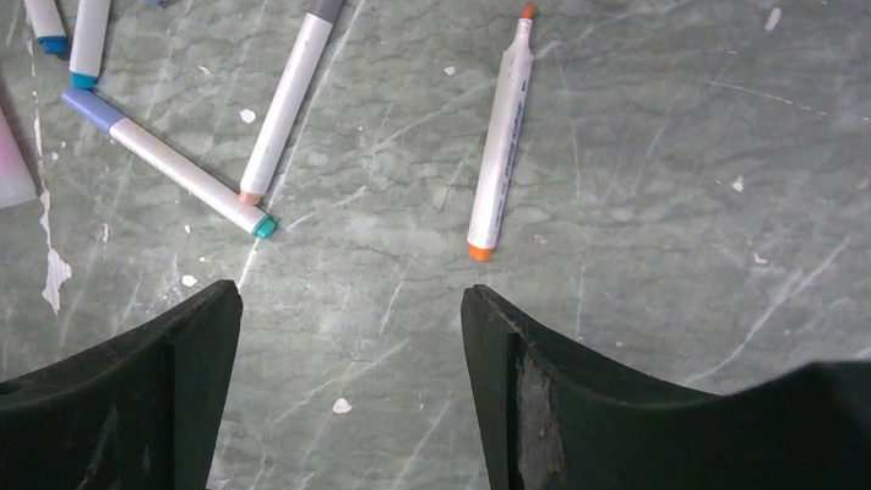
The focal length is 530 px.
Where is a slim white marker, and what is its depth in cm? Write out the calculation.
Position in the image: (81, 99)
Edge pixels: (65, 89), (271, 233)
Apparent span = √((271 - 65)² + (233 - 89)²) = 251 px
Physical span ≈ 12.3 cm
Depth = focal length × physical span / apparent span = 530 × 12.3 / 251 = 26.0 cm
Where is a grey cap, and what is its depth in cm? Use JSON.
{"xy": [327, 4], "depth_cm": 22.9}
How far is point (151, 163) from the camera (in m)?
0.260
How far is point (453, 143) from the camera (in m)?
0.244
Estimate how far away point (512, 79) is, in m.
0.222
